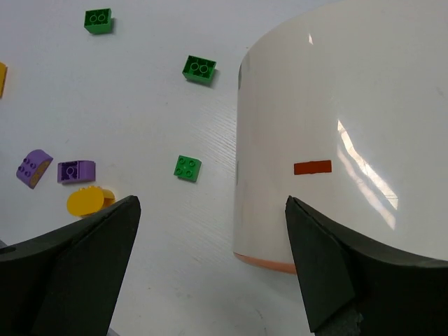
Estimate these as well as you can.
> Gripper needs to go left or right to reach the purple lego at pixel (36, 162)?
Left!
> How far must you still advance to be level with the green brick at pixel (189, 166)?
183 mm forward.
> Which side would I find the green brick at pixel (189, 166) on relative to my fingers, left or right?
Left!
> Estimate the distance between the camera and the purple lego at pixel (36, 162).
The purple lego at pixel (36, 162) sits about 456 mm away.
